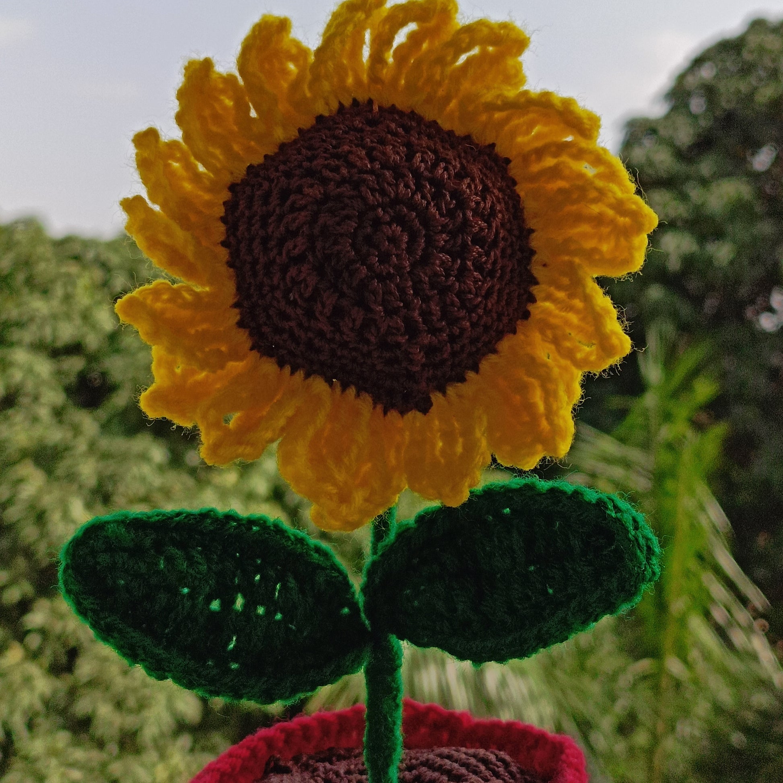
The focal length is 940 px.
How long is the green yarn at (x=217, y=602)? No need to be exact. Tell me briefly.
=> 6 centimetres, roughly.
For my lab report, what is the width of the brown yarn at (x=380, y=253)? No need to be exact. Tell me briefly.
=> It's about 6 centimetres across.
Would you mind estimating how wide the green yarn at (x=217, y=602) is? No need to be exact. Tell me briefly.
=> Just about 4 centimetres.
